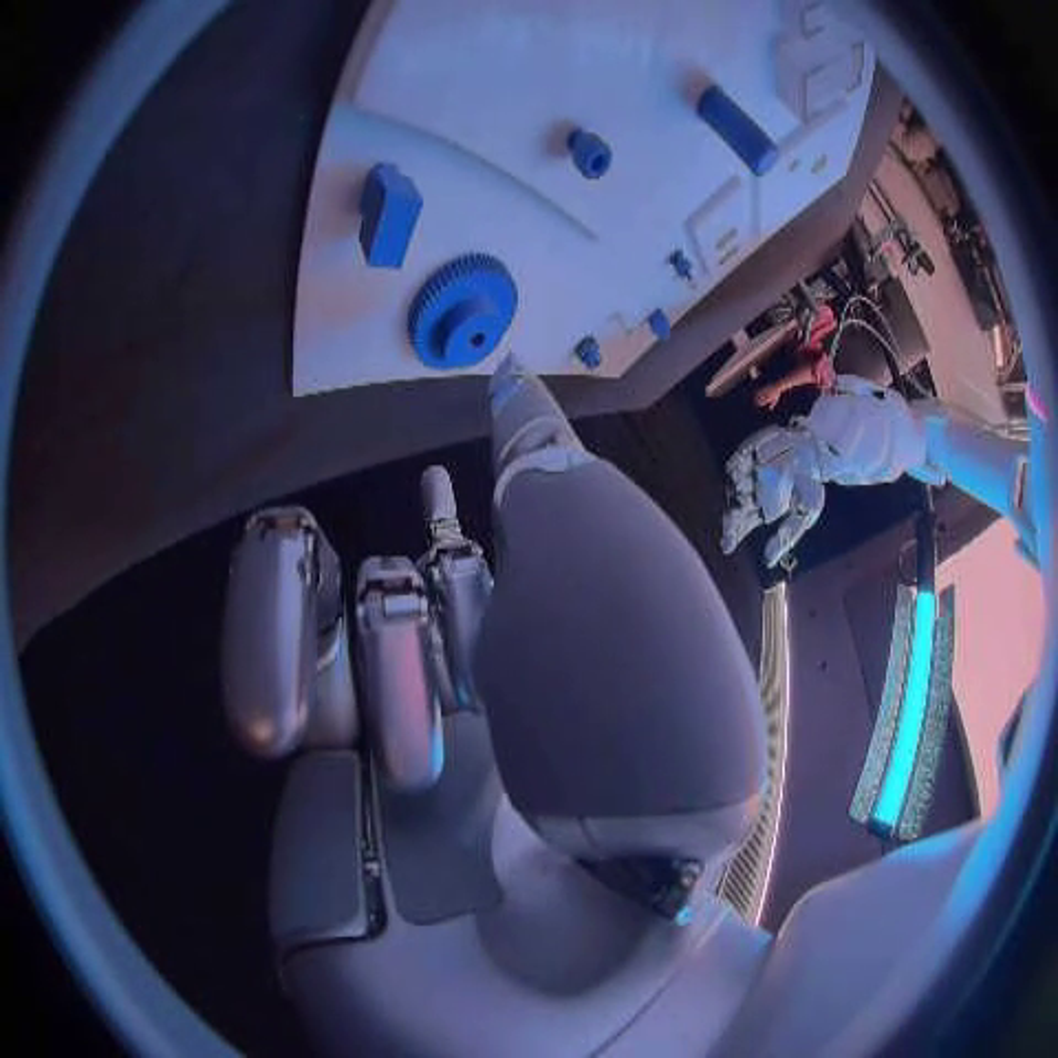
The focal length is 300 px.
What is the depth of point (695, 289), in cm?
26.3
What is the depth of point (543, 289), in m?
0.17
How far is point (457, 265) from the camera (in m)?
0.12
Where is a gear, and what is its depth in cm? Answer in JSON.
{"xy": [461, 314], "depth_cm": 13.0}
